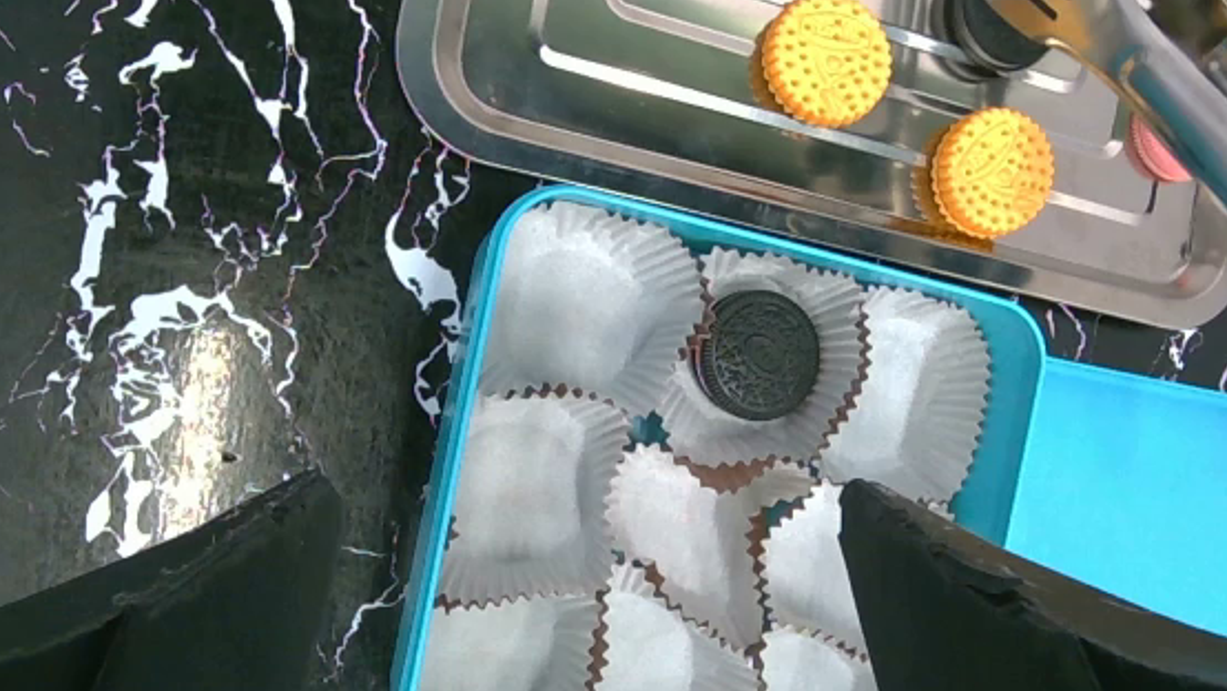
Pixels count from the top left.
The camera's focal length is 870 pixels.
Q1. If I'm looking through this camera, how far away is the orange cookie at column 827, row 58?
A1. It's roughly 12.0 in from the lens.

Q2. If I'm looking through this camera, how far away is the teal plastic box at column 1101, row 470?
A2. It's roughly 13.9 in from the lens.

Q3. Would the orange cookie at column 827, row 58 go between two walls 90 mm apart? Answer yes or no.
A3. Yes

